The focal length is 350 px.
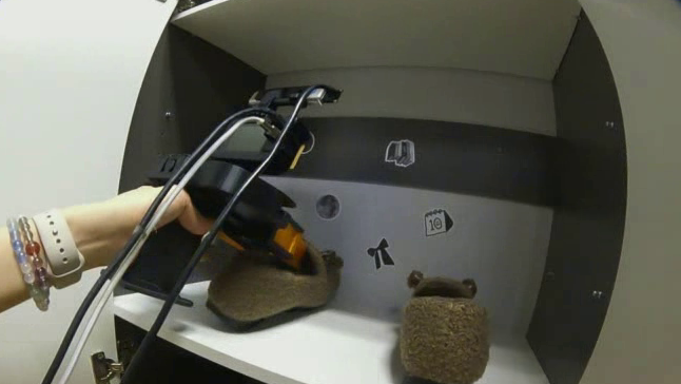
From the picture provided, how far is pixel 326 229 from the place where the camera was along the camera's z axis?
52.4 centimetres

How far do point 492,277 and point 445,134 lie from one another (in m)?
0.24

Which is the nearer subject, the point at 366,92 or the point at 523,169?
the point at 523,169

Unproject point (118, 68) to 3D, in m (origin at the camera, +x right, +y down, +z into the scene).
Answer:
(-0.257, -0.196, 0.322)

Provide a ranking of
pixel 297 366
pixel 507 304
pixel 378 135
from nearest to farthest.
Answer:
pixel 297 366 < pixel 507 304 < pixel 378 135

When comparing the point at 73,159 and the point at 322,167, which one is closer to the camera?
the point at 73,159

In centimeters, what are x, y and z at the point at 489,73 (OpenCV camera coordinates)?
(23.8, -23.3, 47.7)

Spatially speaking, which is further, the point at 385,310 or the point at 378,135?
the point at 378,135

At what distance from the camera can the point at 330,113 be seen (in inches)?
21.82

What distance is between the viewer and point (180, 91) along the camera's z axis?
0.43 meters

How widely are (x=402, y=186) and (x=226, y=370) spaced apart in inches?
18.56

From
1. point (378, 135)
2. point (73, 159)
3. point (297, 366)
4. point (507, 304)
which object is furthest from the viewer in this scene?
point (378, 135)

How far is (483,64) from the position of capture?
465mm

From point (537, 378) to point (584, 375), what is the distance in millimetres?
148

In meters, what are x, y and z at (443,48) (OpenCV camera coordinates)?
(0.155, -0.257, 0.450)

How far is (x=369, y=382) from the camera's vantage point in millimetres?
230

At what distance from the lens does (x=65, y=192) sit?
269 mm

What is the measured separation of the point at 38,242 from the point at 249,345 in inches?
8.44

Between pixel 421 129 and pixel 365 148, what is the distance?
0.09 metres

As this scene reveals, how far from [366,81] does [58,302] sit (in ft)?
1.84

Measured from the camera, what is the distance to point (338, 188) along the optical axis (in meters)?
0.53

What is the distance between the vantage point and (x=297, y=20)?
42.8 centimetres

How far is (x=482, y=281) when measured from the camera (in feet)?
1.41
